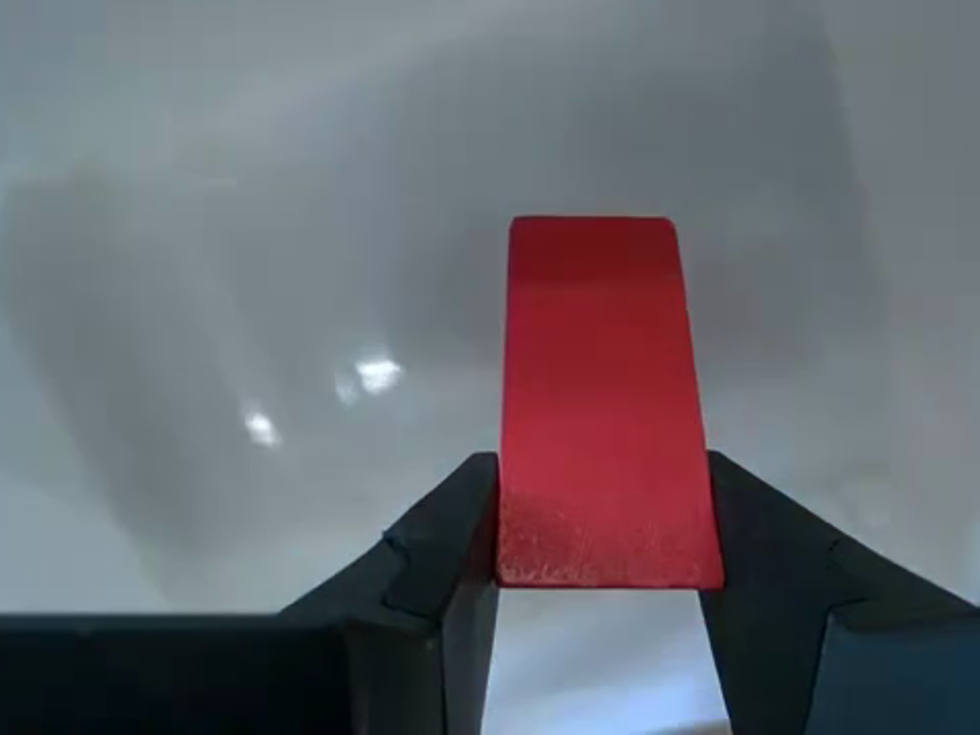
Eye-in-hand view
- I need the width of the red block at (605, 488).
- Approximately 29 mm.
- Camera distance of the red block at (605, 488)?
- The camera is 91 mm from the red block at (605, 488).
